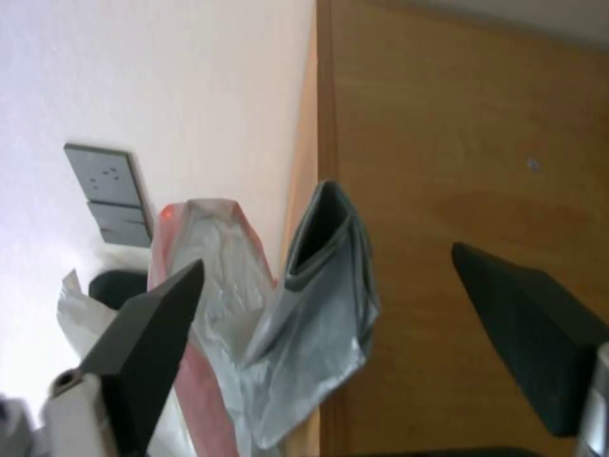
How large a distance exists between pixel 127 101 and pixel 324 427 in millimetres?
394

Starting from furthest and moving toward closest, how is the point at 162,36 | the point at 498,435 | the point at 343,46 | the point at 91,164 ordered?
the point at 91,164, the point at 162,36, the point at 343,46, the point at 498,435

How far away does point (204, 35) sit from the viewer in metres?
0.331

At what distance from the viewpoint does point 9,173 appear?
0.471 metres

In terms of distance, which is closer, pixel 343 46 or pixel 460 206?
pixel 460 206

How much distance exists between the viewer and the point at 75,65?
0.354 m

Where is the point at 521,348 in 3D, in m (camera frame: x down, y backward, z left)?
(0.025, -0.086, -0.061)

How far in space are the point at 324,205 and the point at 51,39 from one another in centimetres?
39.9

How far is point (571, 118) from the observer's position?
262mm

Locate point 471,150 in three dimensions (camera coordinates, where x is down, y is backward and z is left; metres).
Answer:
(-0.041, -0.214, -0.116)

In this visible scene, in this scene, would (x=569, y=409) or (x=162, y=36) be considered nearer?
(x=569, y=409)

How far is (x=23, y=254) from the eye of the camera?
619 mm

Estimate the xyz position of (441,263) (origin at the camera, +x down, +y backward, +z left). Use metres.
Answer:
(0.013, -0.162, -0.072)

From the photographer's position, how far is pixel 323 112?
20.6 cm

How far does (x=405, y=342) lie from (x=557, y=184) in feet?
0.544

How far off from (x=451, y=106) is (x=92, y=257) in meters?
0.670

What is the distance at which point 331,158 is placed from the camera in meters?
0.185

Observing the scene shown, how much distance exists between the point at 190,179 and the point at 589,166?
453 mm

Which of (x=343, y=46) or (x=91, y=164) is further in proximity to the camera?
(x=91, y=164)

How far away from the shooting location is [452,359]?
138 millimetres

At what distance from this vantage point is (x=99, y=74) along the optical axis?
36.1cm

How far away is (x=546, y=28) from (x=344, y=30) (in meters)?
0.234

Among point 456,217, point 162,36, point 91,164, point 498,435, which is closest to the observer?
point 498,435
